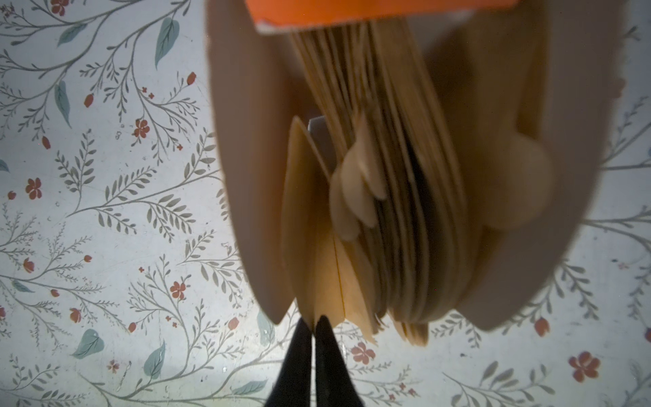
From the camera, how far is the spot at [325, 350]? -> 2.9 in
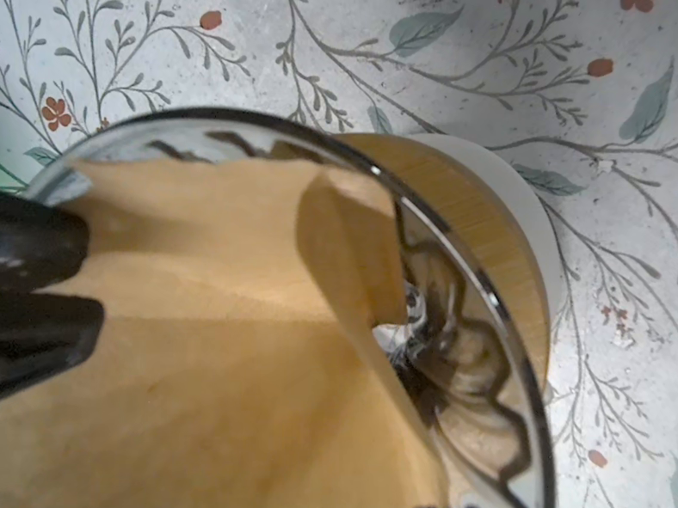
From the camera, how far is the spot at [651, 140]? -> 7.8 in
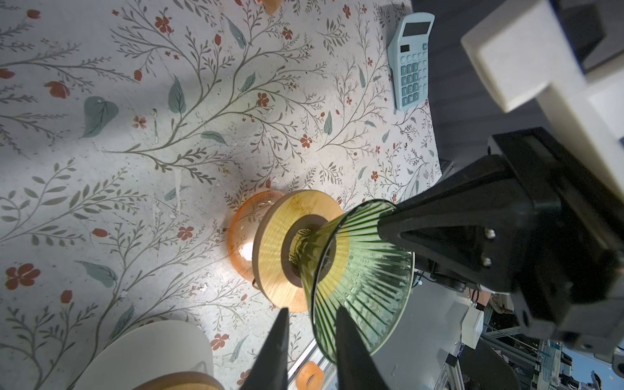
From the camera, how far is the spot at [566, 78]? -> 2.9 in
